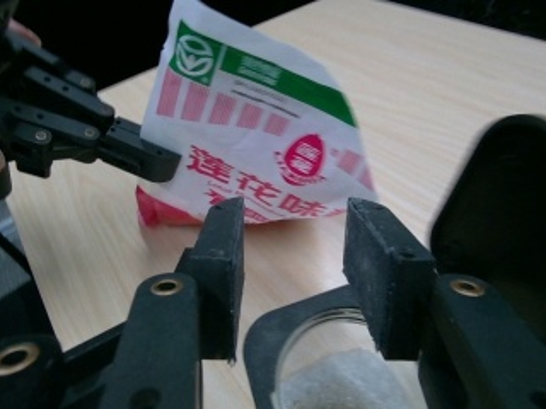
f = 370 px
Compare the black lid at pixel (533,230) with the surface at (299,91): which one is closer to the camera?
The black lid at pixel (533,230).
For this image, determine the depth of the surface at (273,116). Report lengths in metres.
0.19 m.
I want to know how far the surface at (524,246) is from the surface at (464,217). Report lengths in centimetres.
2 cm.
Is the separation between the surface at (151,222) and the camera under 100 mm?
No.
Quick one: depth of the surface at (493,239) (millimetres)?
125 mm.
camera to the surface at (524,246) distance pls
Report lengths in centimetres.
11 cm.
